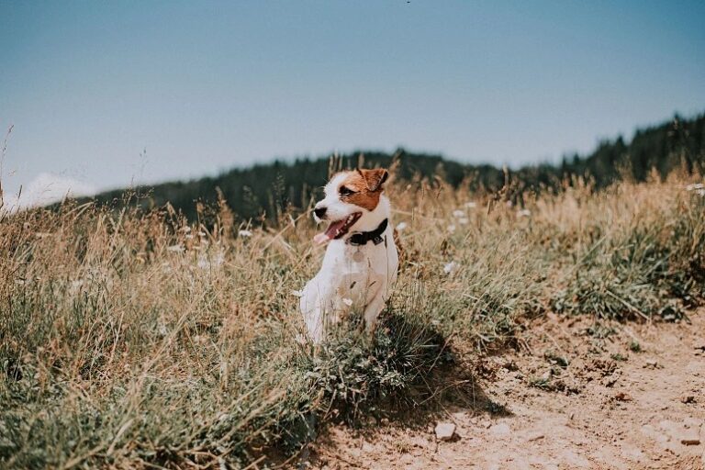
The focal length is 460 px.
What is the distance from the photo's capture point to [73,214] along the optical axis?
139 inches

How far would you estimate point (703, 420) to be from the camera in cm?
306

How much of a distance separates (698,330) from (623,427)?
1836 millimetres

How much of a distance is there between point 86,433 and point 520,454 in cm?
233

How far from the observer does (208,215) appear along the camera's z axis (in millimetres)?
4590

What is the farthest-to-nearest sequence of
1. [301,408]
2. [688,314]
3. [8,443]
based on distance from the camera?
[688,314], [301,408], [8,443]

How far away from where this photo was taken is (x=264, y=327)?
3363 millimetres

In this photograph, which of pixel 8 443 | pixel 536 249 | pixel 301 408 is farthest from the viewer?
pixel 536 249

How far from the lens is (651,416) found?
124 inches

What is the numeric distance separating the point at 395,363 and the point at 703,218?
13.3ft

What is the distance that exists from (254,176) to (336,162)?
2729 cm

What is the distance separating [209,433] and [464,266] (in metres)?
2.59

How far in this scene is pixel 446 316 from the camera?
11.7 ft

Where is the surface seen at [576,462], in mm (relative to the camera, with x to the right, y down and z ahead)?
(1317, 1333, 2689)

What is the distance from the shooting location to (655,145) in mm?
23531

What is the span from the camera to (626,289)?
4438 mm

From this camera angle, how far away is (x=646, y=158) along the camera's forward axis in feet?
77.8

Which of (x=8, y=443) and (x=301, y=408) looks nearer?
(x=8, y=443)

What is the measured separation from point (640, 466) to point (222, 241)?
3705 mm

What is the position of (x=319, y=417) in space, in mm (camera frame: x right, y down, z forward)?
(-195, 1092, 2746)

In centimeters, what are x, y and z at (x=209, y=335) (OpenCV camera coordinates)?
(-96, 68, 309)

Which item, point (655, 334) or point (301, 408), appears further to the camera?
point (655, 334)

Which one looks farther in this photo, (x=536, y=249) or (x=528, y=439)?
(x=536, y=249)
